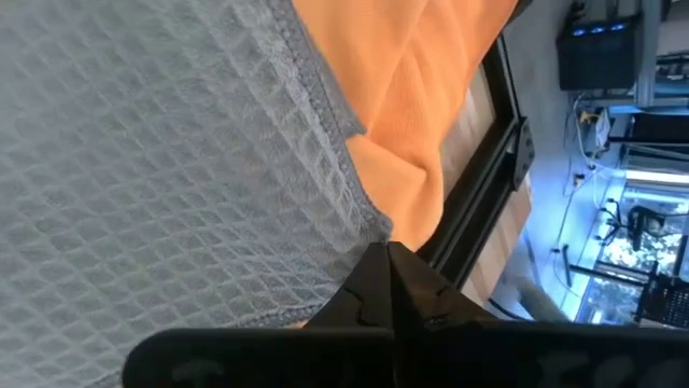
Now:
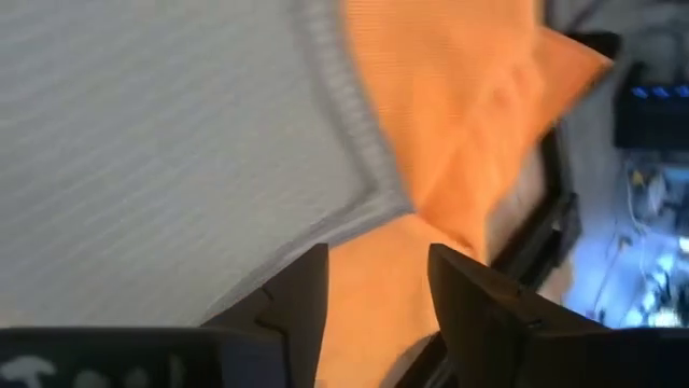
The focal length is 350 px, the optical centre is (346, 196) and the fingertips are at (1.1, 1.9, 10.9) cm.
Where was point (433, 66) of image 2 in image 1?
out of view
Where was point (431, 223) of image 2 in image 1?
[382, 146]
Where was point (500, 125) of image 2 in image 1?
[441, 49]
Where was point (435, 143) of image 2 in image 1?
[377, 61]
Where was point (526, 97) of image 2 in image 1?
[464, 20]
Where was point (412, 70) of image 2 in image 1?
out of view
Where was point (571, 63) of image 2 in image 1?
out of view
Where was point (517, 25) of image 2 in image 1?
out of view
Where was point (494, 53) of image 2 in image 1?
out of view
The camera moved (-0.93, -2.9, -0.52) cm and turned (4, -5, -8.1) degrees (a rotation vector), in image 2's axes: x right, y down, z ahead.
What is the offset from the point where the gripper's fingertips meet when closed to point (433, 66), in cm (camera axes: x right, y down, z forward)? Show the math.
Match in image 1: out of view, so can't triangulate
Estimated depth ~ 21.5 cm
Right of the camera = (x - centre x) * depth / focal length = (433 - 346) * 21.5 / 350 = 5.3 cm
Down from the camera = (y - centre y) * depth / focal length = (66 - 196) * 21.5 / 350 = -8.0 cm
From the fingertips = (right, down, depth) - fingertips = (5.3, -8.0, 21.5) - (1.1, 1.9, 10.9) = (4.2, -9.9, 10.6) cm
If I closed now, would that point be between the fingertips? no
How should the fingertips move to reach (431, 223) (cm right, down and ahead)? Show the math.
Match in image 1: (382, 146)
Lens distortion: small
Corrected for the turn = (382, 146) rotated by (-4, 5, 8.1) degrees = (418, 178)
Disparity in y = 178 - 223 = -45 px
Pixels from centre = 178 - 196 = -18 px
Depth = (focal length * move down - pixels from centre * move ahead) / disparity = (350 * (-2.9) - (-18) * (-0.52)) / (-45) = (-1015 - 9.36) / (-45) = -1024.36 / (-45) = 22.8 cm
Right of the camera = (x - centre x) * depth / focal length = (431 - 346) * 22.8 / 350 = 5.5 cm
Down from the camera = (y - centre y) * depth / focal length = (223 - 196) * 22.8 / 350 = 1.8 cm
From the fingertips = (right, down, depth) - fingertips = (5.5, 1.8, 22.8) - (1.1, 1.9, 10.9) = (4.4, -0.1, 11.9) cm
If I closed now, would that point be between the fingertips? no
